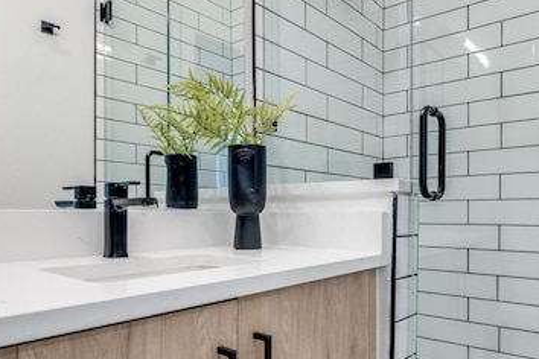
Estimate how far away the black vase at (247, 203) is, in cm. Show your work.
Edges: (247, 144), (247, 249)
Real size ≈ 28.8 cm
Size in pixels = 249 − 144 = 105 px
Focal length ≈ 420 px
Depth = focal length × real size / size in pixels = 420 × 28.8 / 105 = 115.2 cm
